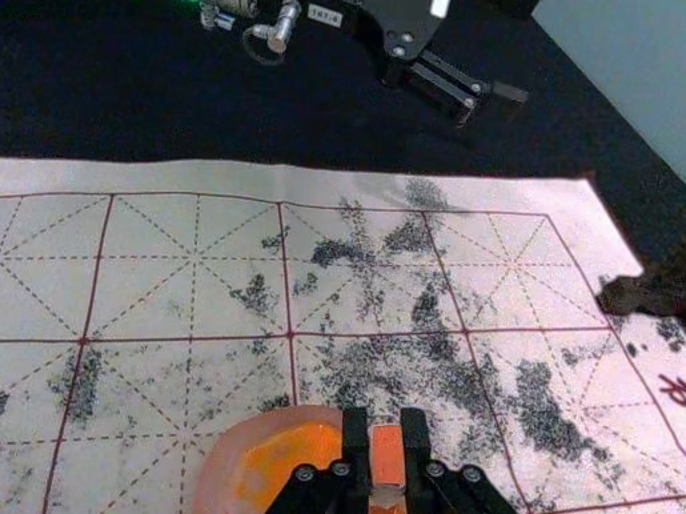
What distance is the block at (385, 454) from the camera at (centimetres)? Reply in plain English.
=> The block at (385, 454) is at a depth of 15.3cm.
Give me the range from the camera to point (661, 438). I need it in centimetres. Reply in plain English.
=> From where the picture was taken, point (661, 438) is about 26.8cm away.
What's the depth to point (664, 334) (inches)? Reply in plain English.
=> The depth of point (664, 334) is 12.5in.
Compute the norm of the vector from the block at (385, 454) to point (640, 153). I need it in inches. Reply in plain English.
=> distance from the block at (385, 454) to point (640, 153) is roughly 17.0in
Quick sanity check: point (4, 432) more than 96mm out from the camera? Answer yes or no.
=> yes
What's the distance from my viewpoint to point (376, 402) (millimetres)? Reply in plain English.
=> The camera is separated from point (376, 402) by 256mm.
